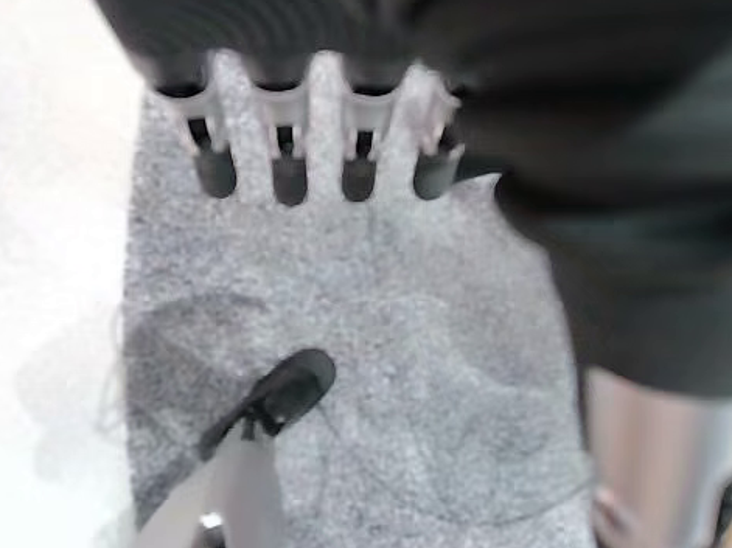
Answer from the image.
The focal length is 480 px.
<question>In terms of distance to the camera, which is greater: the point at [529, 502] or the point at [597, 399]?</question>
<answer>point at [529, 502]</answer>
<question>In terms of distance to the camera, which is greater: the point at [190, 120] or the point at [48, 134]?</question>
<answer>point at [48, 134]</answer>
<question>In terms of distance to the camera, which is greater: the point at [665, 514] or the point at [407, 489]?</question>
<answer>point at [407, 489]</answer>
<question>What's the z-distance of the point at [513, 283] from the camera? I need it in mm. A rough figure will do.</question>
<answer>691</answer>
